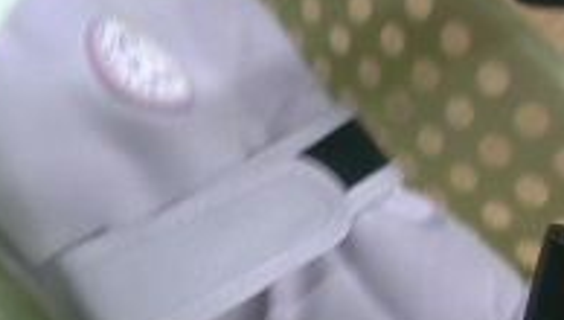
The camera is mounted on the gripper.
Prompt: please estimate depth for point (91, 301)
(in mm) Leave out the unit.
Response: 119

Prompt: distance from camera to point (15, 7) in mm? Leave out the unit.
Response: 140

Prompt: What is the depth separation between point (286, 242) and point (536, 100), the farther of the two in mm? Leave out the unit.
Response: 39

Prompt: At what distance from the camera does point (361, 146) appear in mm? Leave out the unit.
Response: 170

Prompt: How far into the scene is point (356, 126), counting from the camera in mm? Leave out the unit.
Response: 174

Prompt: Given 70 mm, is point (411, 260) nearer the camera than that? (yes/no)
Response: no

Prompt: Estimate how far point (91, 301) lies from point (361, 146) in the physical scene. (in mm) Leave out the unit.
Response: 83

Prompt: Distance from point (356, 126) to point (15, 7) in mm? Leave out the unit.
Response: 90

